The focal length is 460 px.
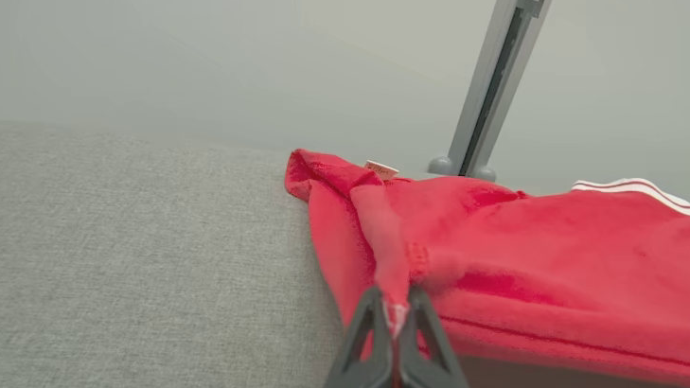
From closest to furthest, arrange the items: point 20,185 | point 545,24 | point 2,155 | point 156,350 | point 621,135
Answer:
point 156,350 → point 20,185 → point 2,155 → point 545,24 → point 621,135

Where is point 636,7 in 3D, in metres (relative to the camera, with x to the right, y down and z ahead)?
(0.408, -0.265, 0.637)

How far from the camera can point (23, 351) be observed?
21.0 centimetres

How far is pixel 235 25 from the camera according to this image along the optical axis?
680 millimetres

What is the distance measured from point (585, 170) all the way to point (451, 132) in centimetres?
24.9

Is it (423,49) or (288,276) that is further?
(423,49)

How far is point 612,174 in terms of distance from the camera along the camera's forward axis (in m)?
0.766

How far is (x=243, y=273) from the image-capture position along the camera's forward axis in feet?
0.885

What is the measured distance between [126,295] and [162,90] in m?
0.541

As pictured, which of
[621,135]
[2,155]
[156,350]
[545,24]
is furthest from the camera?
[621,135]

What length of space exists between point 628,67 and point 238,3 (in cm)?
56.5

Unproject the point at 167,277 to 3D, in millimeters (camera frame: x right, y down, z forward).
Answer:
(-95, 46, 259)

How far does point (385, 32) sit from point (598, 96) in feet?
1.123

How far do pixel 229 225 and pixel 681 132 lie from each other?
76.3 centimetres

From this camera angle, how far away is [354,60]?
27.53 inches

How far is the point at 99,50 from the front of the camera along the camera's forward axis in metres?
0.699

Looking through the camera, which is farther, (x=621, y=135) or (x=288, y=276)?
(x=621, y=135)

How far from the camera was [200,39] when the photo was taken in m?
0.690

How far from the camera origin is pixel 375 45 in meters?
0.687

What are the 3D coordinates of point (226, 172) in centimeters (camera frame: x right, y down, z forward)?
(-9.0, -1.5, 38.0)

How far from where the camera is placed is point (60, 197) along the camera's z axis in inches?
12.45

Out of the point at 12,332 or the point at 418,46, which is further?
the point at 418,46

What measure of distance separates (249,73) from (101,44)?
0.194 m
